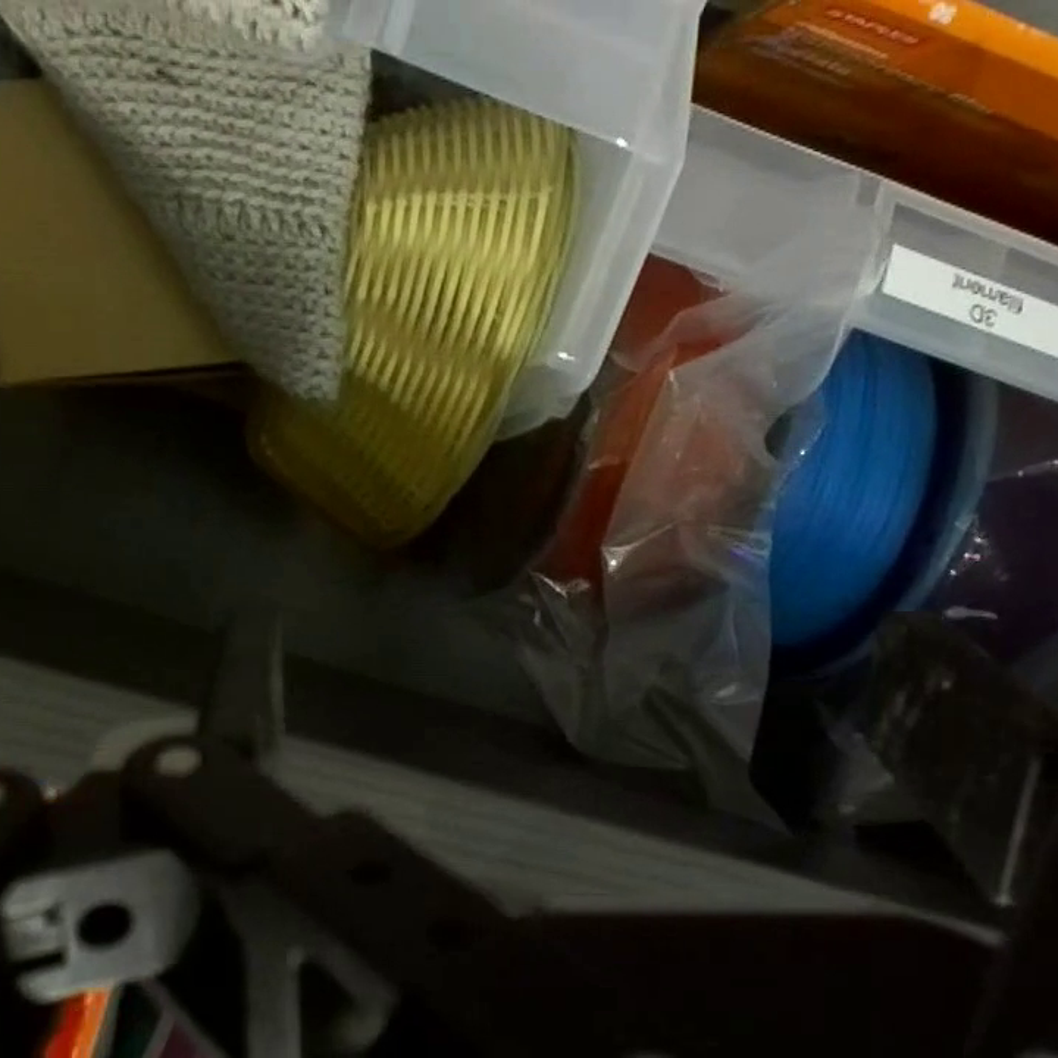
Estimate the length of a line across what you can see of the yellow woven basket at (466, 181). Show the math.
True span ~ 6.3 cm
Opposite edges: (346, 286), (527, 360)
Span in the image = sqrt((527 - 346)**2 + (360 - 286)**2) = 196 px
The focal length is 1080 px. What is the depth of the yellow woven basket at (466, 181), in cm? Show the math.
Distance = focal length * true span / span in the image = 1080 * 6.3 / 196 = 34.7 cm
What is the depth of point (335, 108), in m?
0.332
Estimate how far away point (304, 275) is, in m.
0.334
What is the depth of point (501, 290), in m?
0.330
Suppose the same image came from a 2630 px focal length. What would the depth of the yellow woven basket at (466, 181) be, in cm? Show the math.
Distance = focal length * true span / span in the image = 2630 * 6.3 / 196 = 84.5 cm
